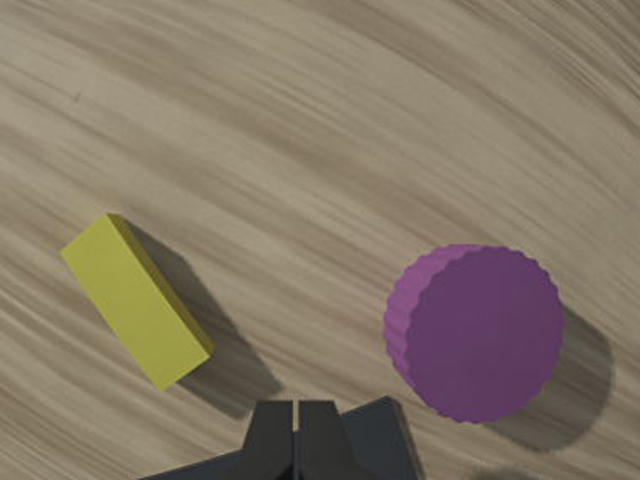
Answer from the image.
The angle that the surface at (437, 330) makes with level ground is 0 deg.
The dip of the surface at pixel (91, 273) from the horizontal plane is 0 deg.
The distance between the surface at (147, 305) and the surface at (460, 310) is 7.9 centimeters.
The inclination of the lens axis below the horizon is 84 deg.
